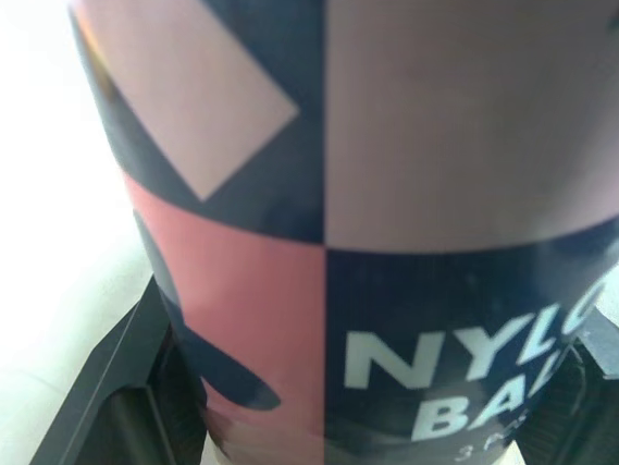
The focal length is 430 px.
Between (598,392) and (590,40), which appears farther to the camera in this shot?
(598,392)

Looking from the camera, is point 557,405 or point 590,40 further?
point 557,405

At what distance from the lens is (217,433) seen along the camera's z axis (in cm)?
6.5

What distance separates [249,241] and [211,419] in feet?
0.104

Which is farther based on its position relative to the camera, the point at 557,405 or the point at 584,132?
the point at 557,405

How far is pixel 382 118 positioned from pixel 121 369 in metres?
0.049

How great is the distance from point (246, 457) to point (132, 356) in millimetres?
23

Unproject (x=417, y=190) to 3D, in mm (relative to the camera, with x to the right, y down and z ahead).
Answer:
(10, -4, 41)

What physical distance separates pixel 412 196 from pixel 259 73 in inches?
0.73

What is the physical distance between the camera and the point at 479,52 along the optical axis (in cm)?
3.5

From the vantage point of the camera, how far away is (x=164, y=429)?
6.1 centimetres

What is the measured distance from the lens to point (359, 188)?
42 mm

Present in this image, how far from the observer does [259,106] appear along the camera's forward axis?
4.1 cm

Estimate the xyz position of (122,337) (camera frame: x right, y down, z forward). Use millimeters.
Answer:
(-28, 16, 63)

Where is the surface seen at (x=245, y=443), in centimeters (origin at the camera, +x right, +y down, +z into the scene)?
(-0.9, 3.1, 6.1)

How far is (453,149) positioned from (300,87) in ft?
0.049

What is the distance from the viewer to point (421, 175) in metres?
0.041

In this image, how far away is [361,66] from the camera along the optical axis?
0.120ft

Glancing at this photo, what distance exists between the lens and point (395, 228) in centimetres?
4.4

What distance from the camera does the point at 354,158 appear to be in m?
0.041

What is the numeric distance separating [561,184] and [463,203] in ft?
0.034
